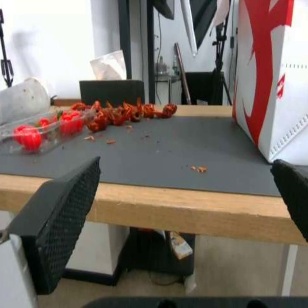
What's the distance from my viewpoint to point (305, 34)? 229 millimeters.
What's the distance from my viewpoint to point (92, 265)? 1173 millimeters.
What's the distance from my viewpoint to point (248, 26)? 328 millimeters.
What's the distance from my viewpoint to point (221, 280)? 1141 millimeters.
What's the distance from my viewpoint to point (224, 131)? 429 millimeters.
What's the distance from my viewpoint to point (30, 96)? 620 millimeters.
